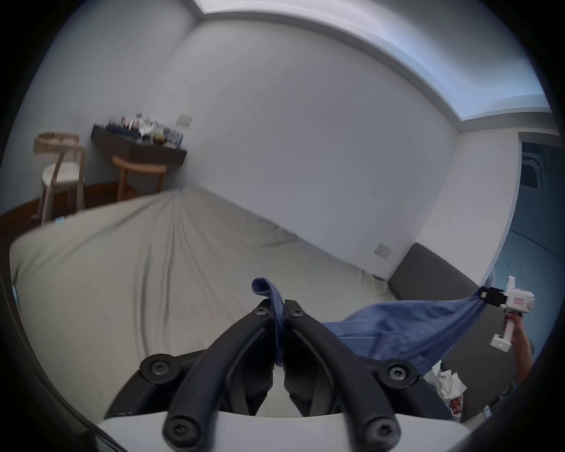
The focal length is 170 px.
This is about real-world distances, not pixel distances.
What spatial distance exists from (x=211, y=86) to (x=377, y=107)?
1.458 meters

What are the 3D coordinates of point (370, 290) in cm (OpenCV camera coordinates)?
(64.8, 47.5, 107.8)

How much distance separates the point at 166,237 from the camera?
0.584m

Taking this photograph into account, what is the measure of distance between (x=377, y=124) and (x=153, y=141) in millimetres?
1804

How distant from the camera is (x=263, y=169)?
4.146ft

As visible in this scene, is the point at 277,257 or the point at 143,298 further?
the point at 277,257

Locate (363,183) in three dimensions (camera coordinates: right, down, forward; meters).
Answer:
(0.647, -0.348, 1.224)

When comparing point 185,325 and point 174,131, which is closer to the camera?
point 185,325

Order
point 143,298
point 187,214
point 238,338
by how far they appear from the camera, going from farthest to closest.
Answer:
point 187,214
point 143,298
point 238,338

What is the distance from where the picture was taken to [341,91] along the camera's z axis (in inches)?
40.00

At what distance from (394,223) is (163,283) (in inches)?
63.96

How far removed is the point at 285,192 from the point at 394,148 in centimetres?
101.9

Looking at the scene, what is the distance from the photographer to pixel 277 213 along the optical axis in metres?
1.356

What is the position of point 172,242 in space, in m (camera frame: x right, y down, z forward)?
(-0.445, 0.061, 0.581)

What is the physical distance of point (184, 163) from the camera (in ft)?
4.240

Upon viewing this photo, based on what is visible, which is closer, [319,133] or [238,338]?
[238,338]

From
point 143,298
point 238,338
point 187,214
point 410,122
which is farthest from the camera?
point 410,122

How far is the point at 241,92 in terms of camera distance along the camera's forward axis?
1.081 m

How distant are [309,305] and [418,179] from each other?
56.57 inches

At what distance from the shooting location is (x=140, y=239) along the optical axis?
1.569ft

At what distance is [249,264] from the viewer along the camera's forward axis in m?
0.729

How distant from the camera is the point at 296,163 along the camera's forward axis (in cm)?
122.9

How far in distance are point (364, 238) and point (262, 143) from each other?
1.164 meters
